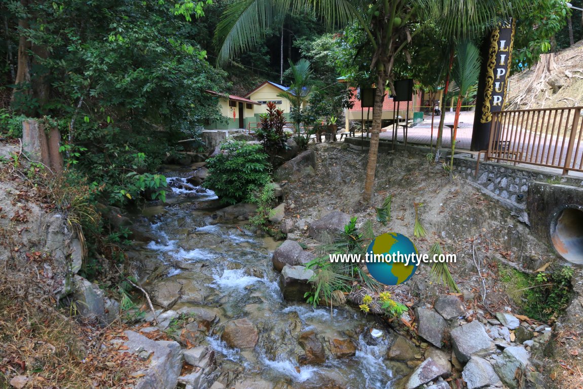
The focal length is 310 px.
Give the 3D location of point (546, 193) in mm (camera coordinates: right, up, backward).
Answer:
(3988, 8, -4859)

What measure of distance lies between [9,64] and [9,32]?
2.19 feet

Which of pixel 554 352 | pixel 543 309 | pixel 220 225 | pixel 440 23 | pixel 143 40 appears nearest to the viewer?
pixel 554 352

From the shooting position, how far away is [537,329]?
4297 mm

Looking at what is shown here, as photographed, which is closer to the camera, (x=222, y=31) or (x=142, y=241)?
(x=222, y=31)

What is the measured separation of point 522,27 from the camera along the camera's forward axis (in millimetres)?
7211

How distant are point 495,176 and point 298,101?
311 inches

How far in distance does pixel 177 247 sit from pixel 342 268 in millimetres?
4236

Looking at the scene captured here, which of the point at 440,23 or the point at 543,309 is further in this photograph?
the point at 440,23

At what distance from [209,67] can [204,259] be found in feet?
15.0

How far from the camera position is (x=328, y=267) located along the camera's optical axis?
5.91 m

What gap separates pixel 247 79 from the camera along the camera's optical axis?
3127 centimetres

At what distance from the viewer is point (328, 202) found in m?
8.66

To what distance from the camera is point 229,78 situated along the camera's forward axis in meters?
29.2

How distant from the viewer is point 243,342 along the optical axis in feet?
16.1

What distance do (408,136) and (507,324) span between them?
8.23 meters

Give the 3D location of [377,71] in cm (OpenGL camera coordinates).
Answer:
(191, 271, -686)

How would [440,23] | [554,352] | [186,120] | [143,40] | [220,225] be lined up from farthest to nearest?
[220,225], [186,120], [440,23], [143,40], [554,352]

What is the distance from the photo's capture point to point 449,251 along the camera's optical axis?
559 cm

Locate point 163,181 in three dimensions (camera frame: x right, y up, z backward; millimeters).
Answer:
(-2127, 219, -5156)

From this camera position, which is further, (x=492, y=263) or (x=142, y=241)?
(x=142, y=241)

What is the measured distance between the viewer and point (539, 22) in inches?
278

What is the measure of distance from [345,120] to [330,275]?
16.9 metres
